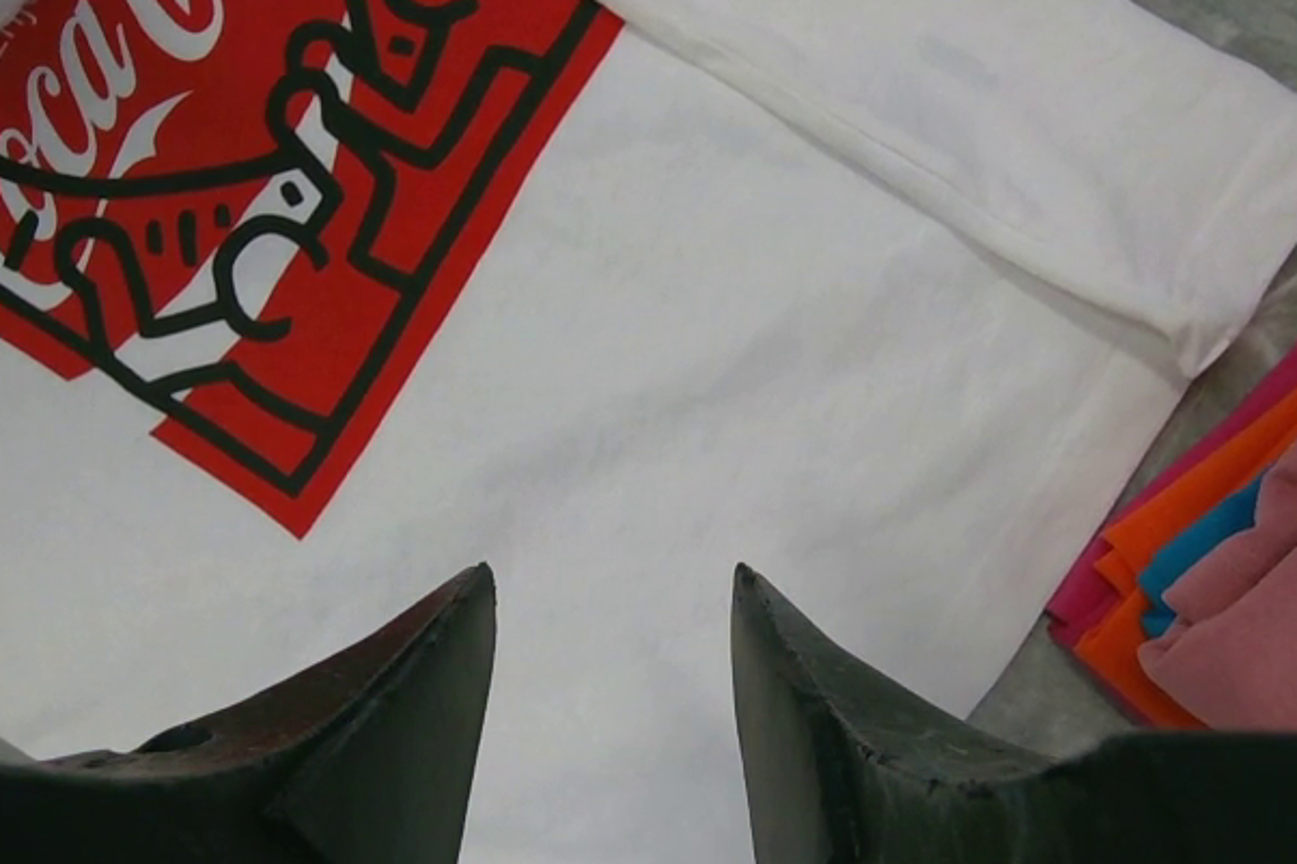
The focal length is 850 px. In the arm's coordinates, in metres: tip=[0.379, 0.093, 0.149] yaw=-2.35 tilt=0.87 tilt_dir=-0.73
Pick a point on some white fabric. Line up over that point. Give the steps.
White fabric: at (716, 354)
Going straight down, the gripper lands at: (655, 537)
Gap right in the picture ≈ 0.020 m
Gap up in the picture ≈ 0.061 m
Picture right, in the arm's axes = (cos(yaw), sin(yaw)) = (cos(-2.35), sin(-2.35)) = (-0.703, -0.711)
Picture up, in the arm's axes = (-sin(yaw), cos(yaw)) = (0.711, -0.703)
Move = gap right · picture right + gap up · picture up = 0.020 · (-0.703, -0.711) + 0.061 · (0.711, -0.703) = (0.029, -0.057) m
Target = tip + move = (0.379, 0.093) + (0.029, -0.057) = (0.408, 0.036) m
Length of the move = √(0.029² + (-0.057)²) = 0.064 m
Lined up before moving (within 0.02 m)? 0.064 ≥ 0.02, so no
